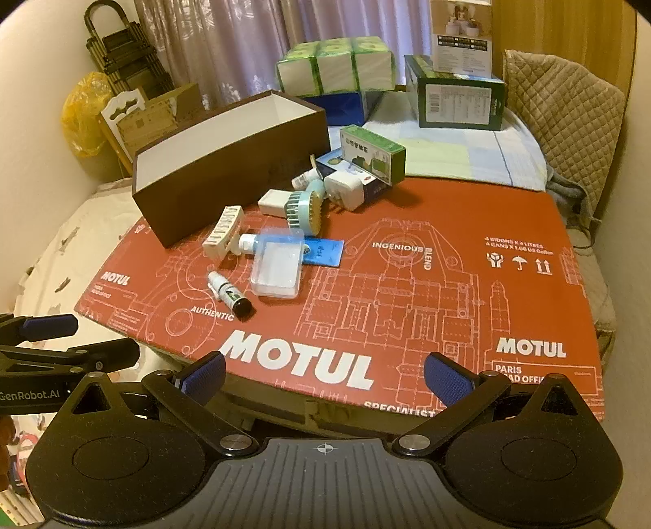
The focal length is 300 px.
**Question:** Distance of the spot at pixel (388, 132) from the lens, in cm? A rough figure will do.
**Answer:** about 60 centimeters

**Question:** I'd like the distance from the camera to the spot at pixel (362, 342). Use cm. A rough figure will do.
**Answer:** about 32 centimeters

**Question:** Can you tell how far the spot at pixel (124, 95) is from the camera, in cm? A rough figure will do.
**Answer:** about 118 centimeters

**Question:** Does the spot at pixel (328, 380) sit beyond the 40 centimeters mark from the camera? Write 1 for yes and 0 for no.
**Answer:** 0

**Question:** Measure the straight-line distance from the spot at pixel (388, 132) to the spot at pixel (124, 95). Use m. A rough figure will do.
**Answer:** about 1.55 meters

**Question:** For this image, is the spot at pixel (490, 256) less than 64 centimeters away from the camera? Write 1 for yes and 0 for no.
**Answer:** 1

